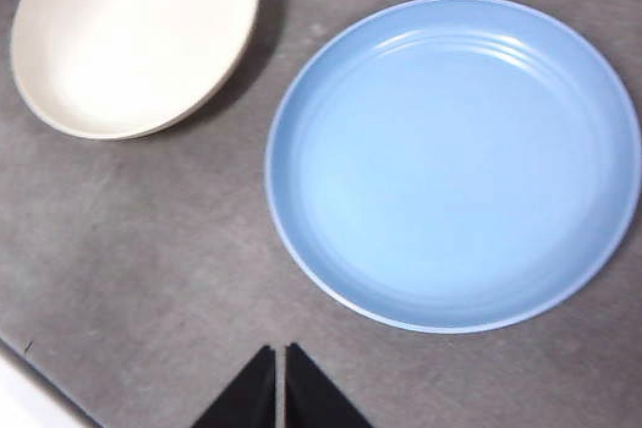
Viewed in portrait after an anticlockwise quarter-turn, does the white plate at (133,27) lie toward the top or bottom?
Bottom.
If this photo were placed immediately to the right of another photo, would the white plate at (133,27) be closer to the join than to this photo's outer edge?
Yes.
